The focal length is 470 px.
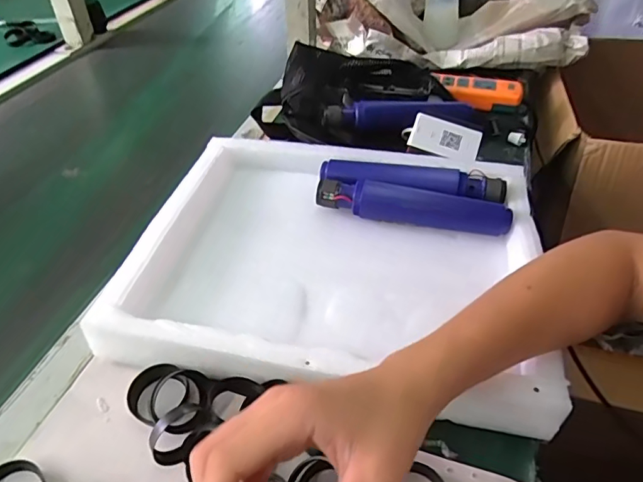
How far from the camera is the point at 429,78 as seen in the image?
25.92 inches

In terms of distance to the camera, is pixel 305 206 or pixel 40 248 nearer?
pixel 305 206

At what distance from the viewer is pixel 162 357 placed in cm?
36.1

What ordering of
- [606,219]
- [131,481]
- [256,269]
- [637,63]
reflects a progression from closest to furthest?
1. [131,481]
2. [256,269]
3. [606,219]
4. [637,63]

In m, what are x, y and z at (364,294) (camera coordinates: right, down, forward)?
(0.038, 0.047, 0.414)

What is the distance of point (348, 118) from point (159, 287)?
0.323 meters

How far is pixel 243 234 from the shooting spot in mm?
472

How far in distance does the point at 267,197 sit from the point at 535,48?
0.499m

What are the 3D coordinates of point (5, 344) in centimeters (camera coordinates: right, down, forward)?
(-37.0, 12.2, 55.3)

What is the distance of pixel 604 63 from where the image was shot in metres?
0.867

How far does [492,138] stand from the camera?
2.069 ft

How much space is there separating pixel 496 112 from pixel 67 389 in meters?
0.620

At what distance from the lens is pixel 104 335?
35.5 centimetres

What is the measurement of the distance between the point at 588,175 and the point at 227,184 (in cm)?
49.4

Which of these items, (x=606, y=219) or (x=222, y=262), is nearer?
(x=222, y=262)

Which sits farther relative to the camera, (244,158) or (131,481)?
(244,158)

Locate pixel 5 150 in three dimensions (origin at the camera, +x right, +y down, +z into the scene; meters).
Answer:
(-0.403, -0.116, 0.600)

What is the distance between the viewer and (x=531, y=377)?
0.329 m

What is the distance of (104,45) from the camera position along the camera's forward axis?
36.16 inches

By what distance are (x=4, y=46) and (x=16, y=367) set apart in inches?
27.59

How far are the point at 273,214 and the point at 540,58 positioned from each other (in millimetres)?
527

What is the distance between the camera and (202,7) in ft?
3.945

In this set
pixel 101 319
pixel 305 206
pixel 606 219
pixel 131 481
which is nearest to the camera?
pixel 131 481
